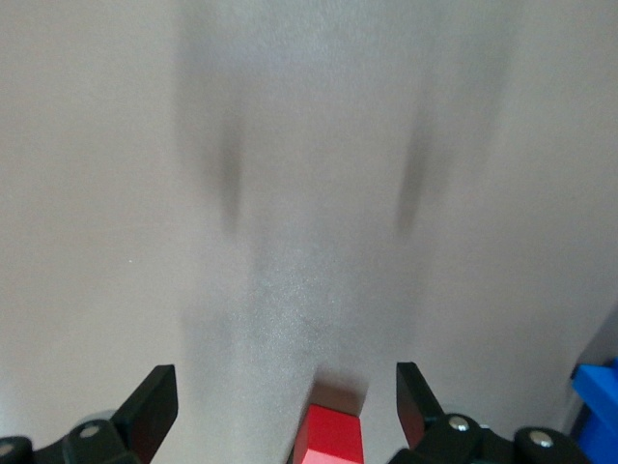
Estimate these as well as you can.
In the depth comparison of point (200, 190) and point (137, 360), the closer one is point (200, 190).
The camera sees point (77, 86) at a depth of 0.186 m.
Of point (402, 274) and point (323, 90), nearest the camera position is point (323, 90).
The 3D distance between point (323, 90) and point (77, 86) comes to 0.124 m.
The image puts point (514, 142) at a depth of 0.188 m.
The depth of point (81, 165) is 0.199 m.
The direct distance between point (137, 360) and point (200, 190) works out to 0.123 m.
